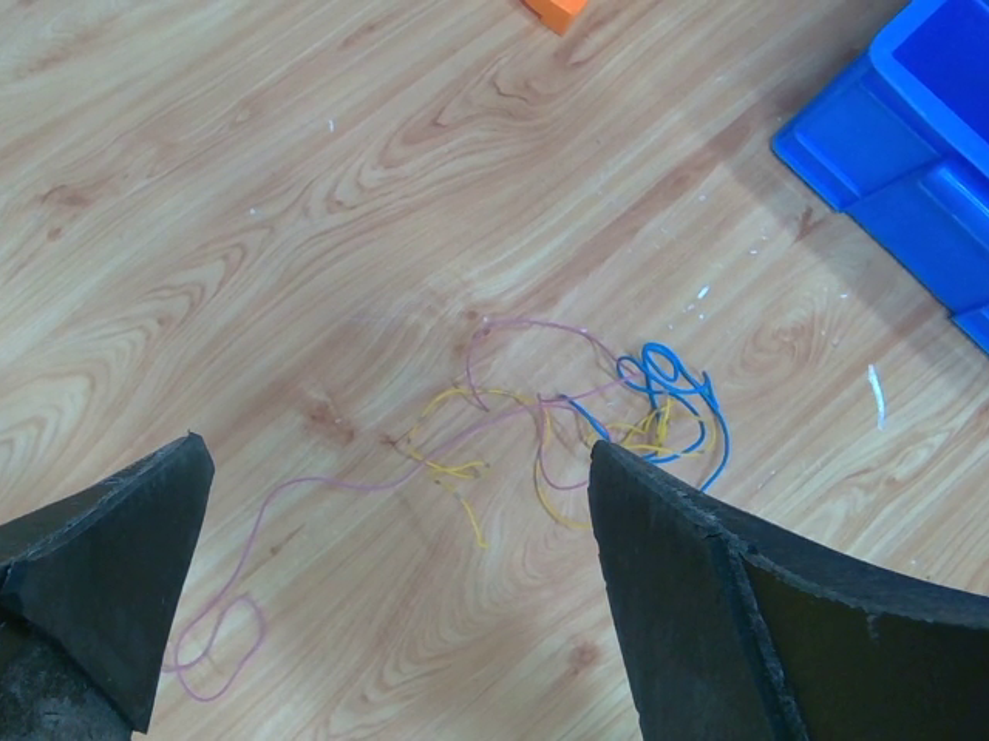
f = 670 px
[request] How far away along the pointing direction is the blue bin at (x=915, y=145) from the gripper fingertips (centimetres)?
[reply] roughly 19.5 centimetres
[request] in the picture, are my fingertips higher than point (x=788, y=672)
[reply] yes
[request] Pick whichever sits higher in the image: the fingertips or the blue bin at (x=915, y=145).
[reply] the blue bin at (x=915, y=145)
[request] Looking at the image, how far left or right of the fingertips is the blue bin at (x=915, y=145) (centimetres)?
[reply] right 23.8 centimetres
